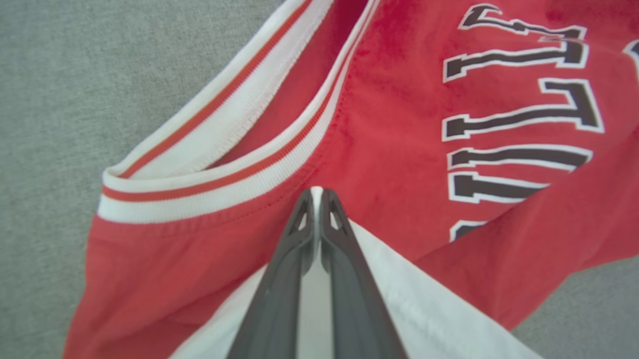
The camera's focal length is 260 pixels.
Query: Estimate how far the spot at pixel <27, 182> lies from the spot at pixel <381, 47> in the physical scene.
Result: It comes to 15.3 cm.
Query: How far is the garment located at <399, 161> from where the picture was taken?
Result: Maybe 10.8 cm.
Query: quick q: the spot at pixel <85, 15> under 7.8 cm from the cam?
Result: nope
